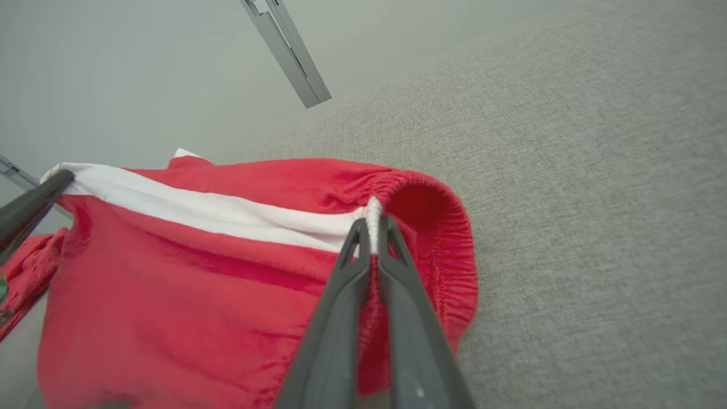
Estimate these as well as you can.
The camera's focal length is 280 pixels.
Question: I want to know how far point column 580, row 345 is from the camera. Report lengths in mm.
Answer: 96 mm

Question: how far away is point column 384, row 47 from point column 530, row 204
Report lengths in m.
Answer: 0.566 m

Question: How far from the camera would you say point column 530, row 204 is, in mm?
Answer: 136 mm

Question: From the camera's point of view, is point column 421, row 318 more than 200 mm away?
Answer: No

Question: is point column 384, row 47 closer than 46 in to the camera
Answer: Yes

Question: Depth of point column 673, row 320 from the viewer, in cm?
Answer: 9.0 cm

